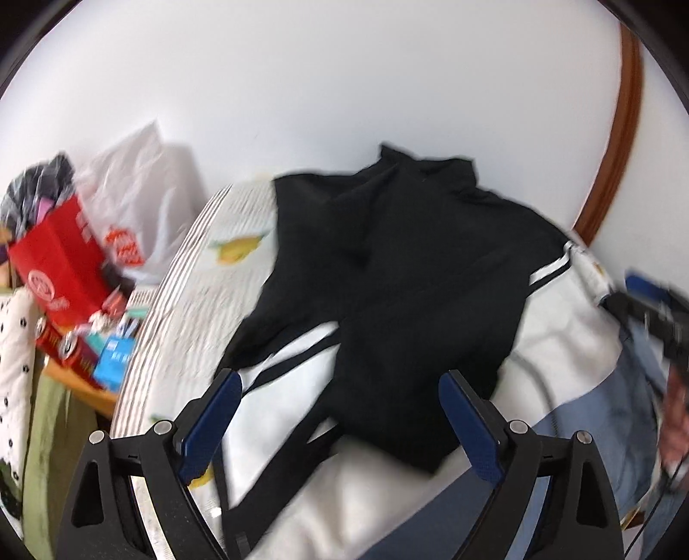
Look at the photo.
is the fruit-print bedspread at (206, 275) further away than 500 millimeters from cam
no
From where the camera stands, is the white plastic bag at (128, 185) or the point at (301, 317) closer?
the point at (301, 317)
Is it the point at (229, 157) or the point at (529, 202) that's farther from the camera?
the point at (529, 202)
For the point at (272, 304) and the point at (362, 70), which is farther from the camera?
the point at (362, 70)
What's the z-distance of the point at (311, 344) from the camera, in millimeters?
~220 millimeters
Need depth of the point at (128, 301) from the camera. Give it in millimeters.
~418 millimeters
